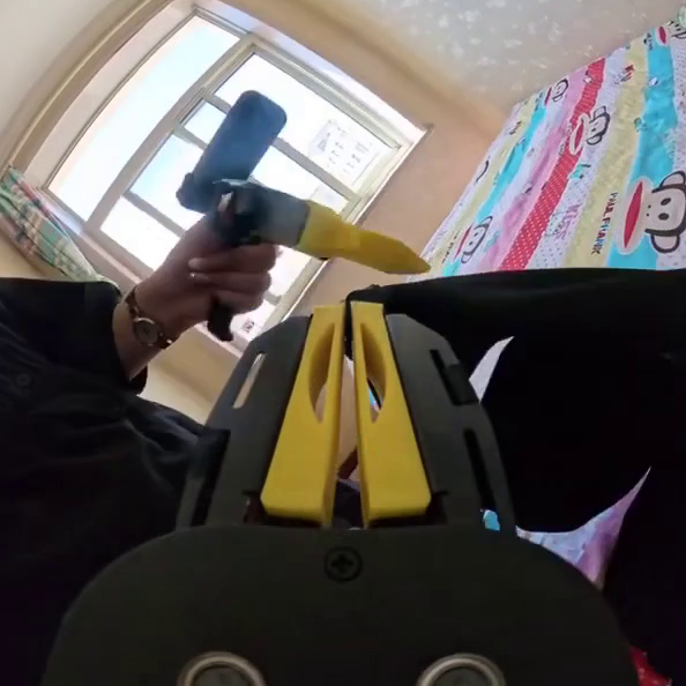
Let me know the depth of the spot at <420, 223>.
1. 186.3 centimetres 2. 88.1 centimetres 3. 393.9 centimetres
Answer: 1.
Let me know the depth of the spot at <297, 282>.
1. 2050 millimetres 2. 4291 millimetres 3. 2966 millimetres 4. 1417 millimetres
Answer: 1.
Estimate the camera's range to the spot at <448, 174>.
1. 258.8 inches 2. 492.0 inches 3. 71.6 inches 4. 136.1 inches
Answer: 3.
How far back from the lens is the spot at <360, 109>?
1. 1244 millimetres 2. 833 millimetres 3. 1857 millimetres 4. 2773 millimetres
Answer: 3.
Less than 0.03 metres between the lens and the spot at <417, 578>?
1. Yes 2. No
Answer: 2.
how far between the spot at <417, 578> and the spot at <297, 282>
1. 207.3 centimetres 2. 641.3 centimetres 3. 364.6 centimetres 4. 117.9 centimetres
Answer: 1.
